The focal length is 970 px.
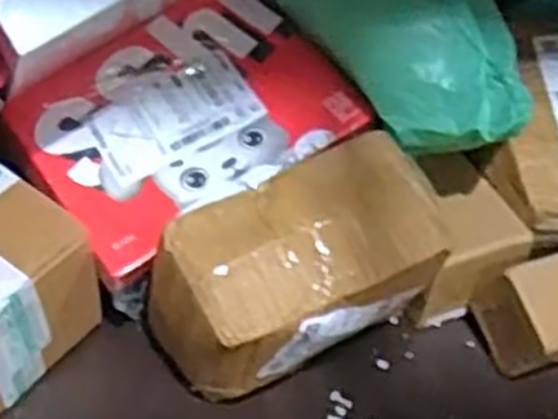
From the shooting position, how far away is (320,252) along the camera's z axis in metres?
0.665

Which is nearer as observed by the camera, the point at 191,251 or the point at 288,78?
the point at 191,251

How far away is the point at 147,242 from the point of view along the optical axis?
70.7cm

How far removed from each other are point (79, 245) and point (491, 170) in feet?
1.137

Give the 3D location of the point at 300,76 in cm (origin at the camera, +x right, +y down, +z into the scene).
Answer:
(1.6, -10.4, 76.9)

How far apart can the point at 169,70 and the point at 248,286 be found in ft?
0.750

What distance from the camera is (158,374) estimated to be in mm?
749

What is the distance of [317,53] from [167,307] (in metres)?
0.243

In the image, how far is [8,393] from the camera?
27.24 inches

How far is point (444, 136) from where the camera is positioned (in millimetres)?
721

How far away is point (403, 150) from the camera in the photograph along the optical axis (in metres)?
0.731

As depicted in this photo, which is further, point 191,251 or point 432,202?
point 432,202

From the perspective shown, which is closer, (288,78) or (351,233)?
(351,233)

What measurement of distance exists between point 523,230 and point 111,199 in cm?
31.9

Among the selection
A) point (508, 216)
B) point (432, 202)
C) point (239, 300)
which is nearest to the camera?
point (239, 300)

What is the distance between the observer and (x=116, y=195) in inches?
28.55

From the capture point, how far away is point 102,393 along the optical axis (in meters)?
0.734

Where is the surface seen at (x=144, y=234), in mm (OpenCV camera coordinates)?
(-100, 19, 709)

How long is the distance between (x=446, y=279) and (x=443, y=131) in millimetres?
131

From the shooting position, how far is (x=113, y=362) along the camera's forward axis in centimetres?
75.2

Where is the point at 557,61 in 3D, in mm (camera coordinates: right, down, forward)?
(226, -121, 829)

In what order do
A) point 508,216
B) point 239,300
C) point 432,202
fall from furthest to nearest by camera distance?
point 508,216, point 432,202, point 239,300

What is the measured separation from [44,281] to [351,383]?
25.4 centimetres
